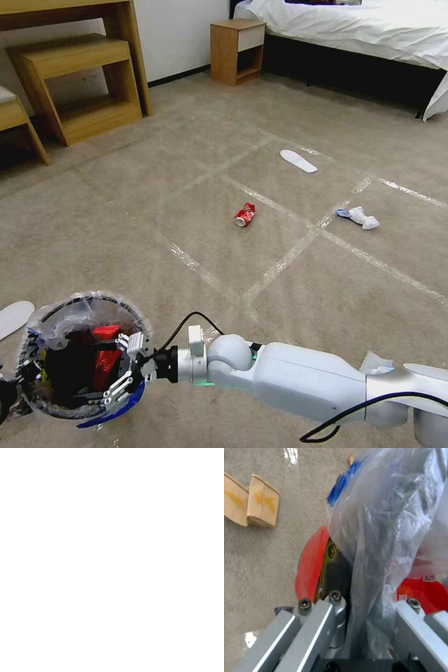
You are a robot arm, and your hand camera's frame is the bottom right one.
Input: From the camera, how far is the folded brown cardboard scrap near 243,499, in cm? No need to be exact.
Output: 36 cm.
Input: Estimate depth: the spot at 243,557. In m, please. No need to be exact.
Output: 0.39 m.
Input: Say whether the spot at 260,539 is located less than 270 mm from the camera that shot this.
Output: No.
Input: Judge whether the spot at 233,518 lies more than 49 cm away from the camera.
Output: No.
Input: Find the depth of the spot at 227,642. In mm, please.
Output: 357 mm.
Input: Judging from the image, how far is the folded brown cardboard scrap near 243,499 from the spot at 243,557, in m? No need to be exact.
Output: 0.11 m.
